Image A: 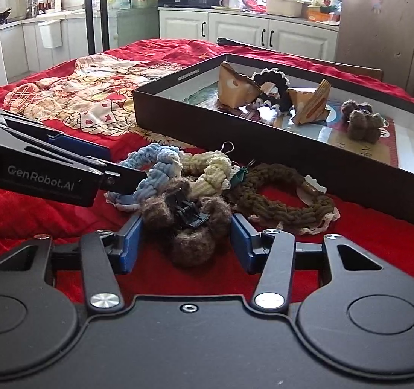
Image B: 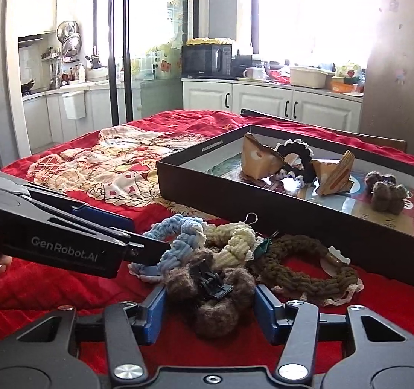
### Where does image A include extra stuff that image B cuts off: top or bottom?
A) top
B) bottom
B

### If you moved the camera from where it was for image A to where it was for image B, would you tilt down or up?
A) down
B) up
B

